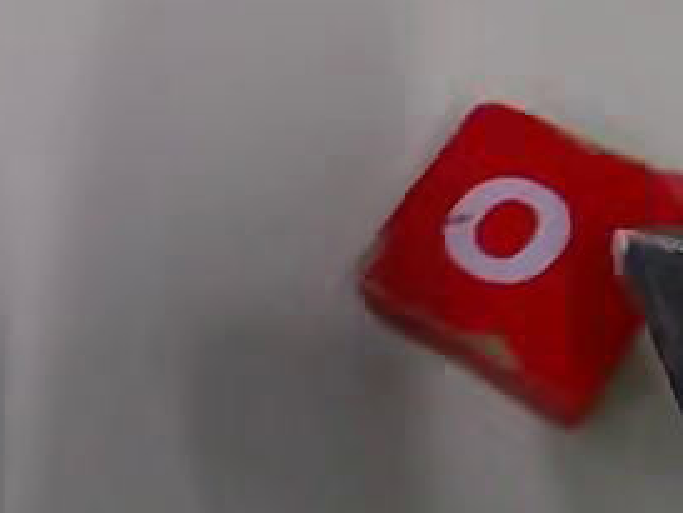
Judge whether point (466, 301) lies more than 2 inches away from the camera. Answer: yep
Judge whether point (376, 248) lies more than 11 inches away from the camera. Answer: nope
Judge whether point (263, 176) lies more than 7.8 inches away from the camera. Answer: nope
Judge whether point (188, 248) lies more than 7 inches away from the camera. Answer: nope
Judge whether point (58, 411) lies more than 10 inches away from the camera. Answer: nope
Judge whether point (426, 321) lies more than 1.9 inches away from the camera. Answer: yep
